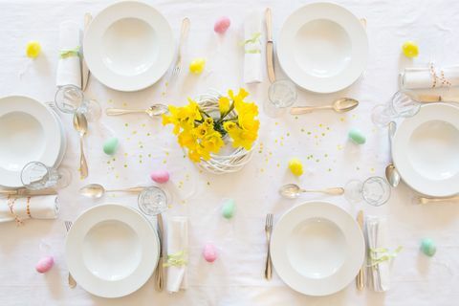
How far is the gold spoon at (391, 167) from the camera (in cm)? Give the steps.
Opposite edges: (389, 122), (393, 187)
Actual size across the view ≈ 20.7 cm
Size in pixels = sqrt((393 - 389)^2 + (187 - 122)^2) = 65 px
Focal length ≈ 390 px
Depth = focal length * actual size / size in pixels = 390 * 20.7 / 65 = 124.2 cm
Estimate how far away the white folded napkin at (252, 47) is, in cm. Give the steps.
Opposite edges: (253, 10), (253, 83)
Actual size across the view ≈ 23.5 cm
Size in pixels = 83 - 10 = 73 px
Depth = focal length * actual size / size in pixels = 390 * 23.5 / 73 = 125.5 cm
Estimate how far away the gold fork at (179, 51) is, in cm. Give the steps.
Opposite edges: (187, 17), (174, 83)
Actual size across the view ≈ 22.4 cm
Size in pixels = sqrt((187 - 174)^2 + (83 - 17)^2) = 67 px
Depth = focal length * actual size / size in pixels = 390 * 22.4 / 67 = 130.4 cm
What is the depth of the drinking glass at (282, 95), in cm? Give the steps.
Opposite edges: (281, 79), (281, 113)
Actual size across the view ≈ 10.9 cm
Size in pixels = 113 - 79 = 34 px
Depth = focal length * actual size / size in pixels = 390 * 10.9 / 34 = 125.0 cm
